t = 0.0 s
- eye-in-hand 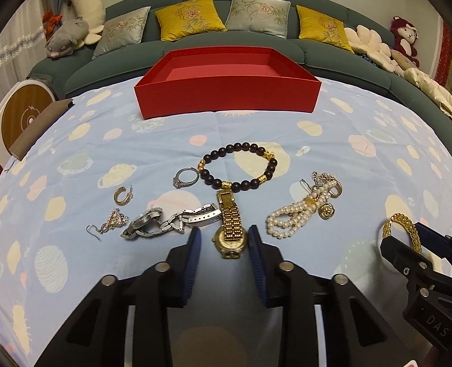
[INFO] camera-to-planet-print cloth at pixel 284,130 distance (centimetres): 19.7
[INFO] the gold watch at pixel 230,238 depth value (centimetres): 11.5
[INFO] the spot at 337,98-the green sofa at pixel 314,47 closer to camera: spot at 337,98
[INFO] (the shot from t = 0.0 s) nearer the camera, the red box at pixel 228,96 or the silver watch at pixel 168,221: silver watch
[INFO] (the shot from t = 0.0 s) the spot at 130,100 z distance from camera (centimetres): 26.3
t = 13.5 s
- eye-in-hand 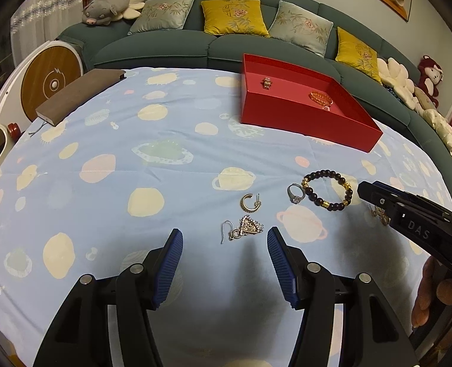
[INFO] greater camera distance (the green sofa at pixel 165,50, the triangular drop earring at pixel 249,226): green sofa
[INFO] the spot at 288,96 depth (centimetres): 31.9
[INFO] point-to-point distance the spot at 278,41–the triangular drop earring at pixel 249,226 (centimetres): 113.4
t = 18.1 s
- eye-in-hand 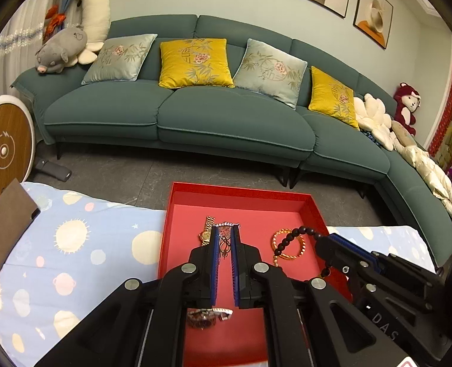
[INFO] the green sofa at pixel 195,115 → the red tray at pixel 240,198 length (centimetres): 49.7
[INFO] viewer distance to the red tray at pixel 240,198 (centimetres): 29.1
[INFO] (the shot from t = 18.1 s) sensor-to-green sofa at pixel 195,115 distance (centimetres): 67.2
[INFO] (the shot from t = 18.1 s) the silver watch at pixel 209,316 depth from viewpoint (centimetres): 16.2
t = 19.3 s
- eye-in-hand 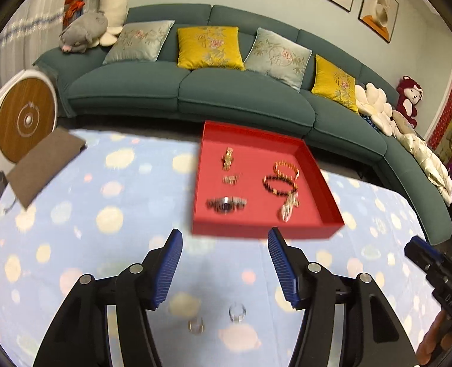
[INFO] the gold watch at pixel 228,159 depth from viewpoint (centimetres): 35.7
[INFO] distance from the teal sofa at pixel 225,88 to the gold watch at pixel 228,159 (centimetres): 57.1
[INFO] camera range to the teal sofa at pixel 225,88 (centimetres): 77.3
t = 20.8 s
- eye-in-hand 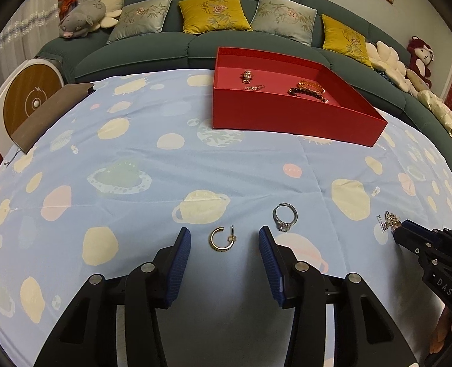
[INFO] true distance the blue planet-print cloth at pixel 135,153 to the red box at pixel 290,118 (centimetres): 16.4
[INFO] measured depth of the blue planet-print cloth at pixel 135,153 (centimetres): 16.7
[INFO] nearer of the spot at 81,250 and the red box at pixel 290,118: spot at 81,250
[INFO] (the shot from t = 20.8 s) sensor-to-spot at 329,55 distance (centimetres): 72.6
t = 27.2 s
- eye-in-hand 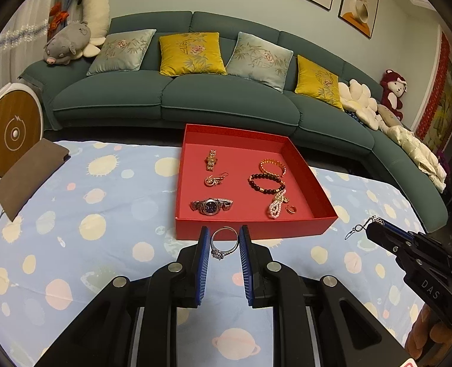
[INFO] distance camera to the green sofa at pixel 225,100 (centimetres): 78.4
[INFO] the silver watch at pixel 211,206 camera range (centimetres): 26.1
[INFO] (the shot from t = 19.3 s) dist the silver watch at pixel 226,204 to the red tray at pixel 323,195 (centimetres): 18.7
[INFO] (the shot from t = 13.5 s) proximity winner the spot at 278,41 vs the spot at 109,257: spot at 109,257
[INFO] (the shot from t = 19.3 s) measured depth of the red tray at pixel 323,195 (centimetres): 31.3
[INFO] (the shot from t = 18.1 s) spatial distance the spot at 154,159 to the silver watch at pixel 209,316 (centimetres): 93.2
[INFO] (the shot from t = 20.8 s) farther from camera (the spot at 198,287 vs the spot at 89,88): spot at 89,88
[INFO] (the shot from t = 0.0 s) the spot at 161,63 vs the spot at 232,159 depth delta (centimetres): 10.3
